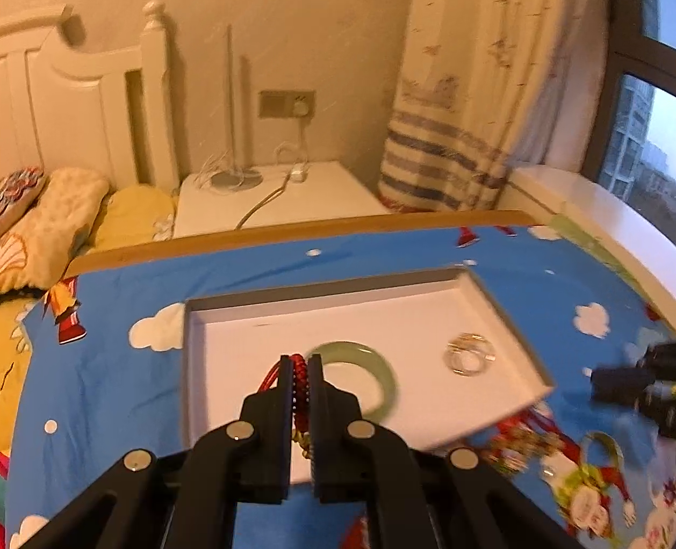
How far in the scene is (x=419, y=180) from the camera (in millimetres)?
834

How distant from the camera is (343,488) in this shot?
0.214 ft

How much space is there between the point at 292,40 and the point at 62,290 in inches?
35.57

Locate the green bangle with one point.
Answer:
(356, 377)

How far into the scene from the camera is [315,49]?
83.8cm

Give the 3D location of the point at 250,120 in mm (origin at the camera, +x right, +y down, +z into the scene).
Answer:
(-258, -476, 915)

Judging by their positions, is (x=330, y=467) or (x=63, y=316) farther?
(x=63, y=316)

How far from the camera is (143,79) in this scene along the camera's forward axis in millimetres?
662

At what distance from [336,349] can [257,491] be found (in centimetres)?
19.7

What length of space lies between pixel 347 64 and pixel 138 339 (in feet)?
3.257

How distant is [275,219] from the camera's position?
2.412 feet

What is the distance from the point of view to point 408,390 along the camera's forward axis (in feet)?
0.836

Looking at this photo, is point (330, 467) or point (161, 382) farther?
point (161, 382)

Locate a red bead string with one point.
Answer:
(300,388)

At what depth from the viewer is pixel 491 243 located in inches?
18.14

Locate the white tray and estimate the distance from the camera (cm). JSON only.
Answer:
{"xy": [216, 388], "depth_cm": 23.4}

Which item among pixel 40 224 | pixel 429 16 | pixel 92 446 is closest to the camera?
pixel 92 446

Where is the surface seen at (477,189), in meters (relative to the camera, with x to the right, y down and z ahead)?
(0.313, -0.187, 0.676)

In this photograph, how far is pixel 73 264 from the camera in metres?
0.331

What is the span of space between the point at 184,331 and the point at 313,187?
72.3cm
